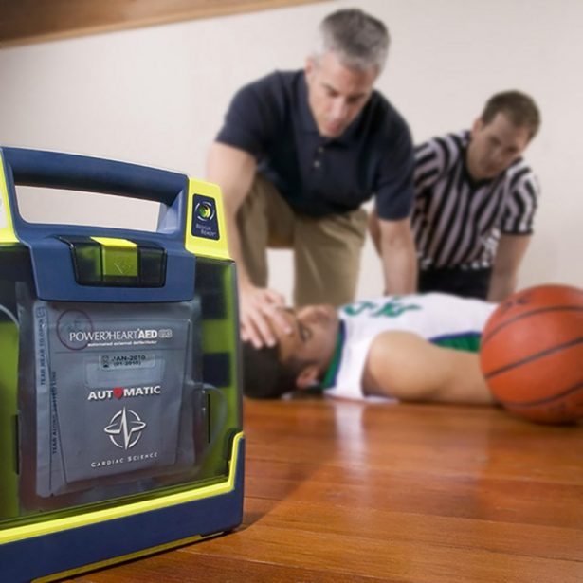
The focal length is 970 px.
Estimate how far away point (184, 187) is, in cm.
119.7
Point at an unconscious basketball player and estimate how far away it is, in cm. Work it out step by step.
Location: (376, 352)
Edges: (244, 361), (479, 342)
Apparent span = sqrt((479 - 244)^2 + (361 - 342)^2) = 236 px
True span ≈ 48.0 cm
Depth = focal length * true span / apparent span = 970 * 48.0 / 236 = 197.3 cm
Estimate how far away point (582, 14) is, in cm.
222.4
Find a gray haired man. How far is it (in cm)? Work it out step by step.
Location: (315, 174)
Edges: (272, 342), (346, 9)
Apparent span = sqrt((346 - 272)^2 + (342 - 9)^2) = 341 px
True span ≈ 81.4 cm
Depth = focal length * true span / apparent span = 970 * 81.4 / 341 = 231.5 cm
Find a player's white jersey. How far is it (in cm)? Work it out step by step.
Location: (406, 318)
Edges: (334, 357), (495, 304)
Apparent span = sqrt((495 - 334)^2 + (357 - 304)^2) = 169 px
True span ≈ 35.5 cm
Depth = focal length * true span / apparent span = 970 * 35.5 / 169 = 203.8 cm
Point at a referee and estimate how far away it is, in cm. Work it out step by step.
Location: (477, 201)
Edges: (454, 292), (503, 93)
Apparent span = sqrt((503 - 454)^2 + (292 - 93)^2) = 205 px
True span ≈ 49.4 cm
Depth = focal length * true span / apparent span = 970 * 49.4 / 205 = 233.7 cm
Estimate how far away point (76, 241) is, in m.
1.13
